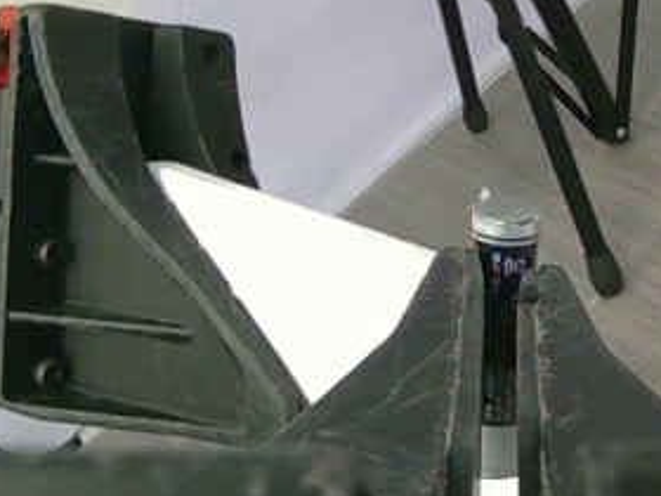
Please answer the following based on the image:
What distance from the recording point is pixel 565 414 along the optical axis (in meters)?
0.086

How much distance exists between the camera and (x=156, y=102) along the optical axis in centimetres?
29.2

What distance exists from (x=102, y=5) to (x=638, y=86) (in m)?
0.474

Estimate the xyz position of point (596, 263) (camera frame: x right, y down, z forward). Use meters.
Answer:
(0.150, 0.009, 0.562)

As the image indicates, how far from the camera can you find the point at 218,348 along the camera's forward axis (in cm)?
24.8

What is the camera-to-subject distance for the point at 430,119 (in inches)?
31.54

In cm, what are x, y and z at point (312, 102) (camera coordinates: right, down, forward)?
(-1.1, -11.3, 80.2)

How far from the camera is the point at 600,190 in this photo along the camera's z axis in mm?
634

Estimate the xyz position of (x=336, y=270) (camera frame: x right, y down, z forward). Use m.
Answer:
(0.002, 0.005, 0.235)

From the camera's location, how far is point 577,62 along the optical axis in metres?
0.616

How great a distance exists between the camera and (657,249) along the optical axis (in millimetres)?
572

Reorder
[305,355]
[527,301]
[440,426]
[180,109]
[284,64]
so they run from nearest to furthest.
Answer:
[440,426] → [527,301] → [305,355] → [180,109] → [284,64]

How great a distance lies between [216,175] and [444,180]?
0.471 meters

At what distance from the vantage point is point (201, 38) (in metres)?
0.297

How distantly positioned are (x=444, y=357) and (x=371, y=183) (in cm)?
68.2

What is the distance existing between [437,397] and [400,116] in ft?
2.395

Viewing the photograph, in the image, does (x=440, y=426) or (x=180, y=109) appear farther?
(x=180, y=109)

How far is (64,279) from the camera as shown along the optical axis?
10.76 inches

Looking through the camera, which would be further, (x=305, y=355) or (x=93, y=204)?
(x=93, y=204)

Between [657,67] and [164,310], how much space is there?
52.6cm

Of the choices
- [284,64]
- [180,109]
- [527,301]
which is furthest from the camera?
[284,64]

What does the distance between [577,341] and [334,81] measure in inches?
27.98
